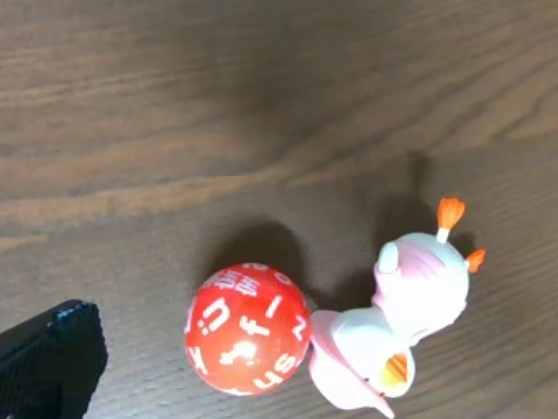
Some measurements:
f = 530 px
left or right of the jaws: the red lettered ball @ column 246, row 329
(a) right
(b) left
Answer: b
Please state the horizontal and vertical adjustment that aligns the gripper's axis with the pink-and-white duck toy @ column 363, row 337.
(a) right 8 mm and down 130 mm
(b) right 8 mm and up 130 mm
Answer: a
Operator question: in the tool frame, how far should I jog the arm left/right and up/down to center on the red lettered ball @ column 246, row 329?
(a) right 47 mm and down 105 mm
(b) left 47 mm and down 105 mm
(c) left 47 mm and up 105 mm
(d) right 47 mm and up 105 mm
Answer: b
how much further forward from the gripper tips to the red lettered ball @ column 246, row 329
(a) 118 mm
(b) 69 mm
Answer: a
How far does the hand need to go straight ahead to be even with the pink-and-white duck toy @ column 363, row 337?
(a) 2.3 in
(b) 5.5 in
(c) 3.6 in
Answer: b
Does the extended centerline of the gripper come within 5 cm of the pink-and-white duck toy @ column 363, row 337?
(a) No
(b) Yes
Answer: a
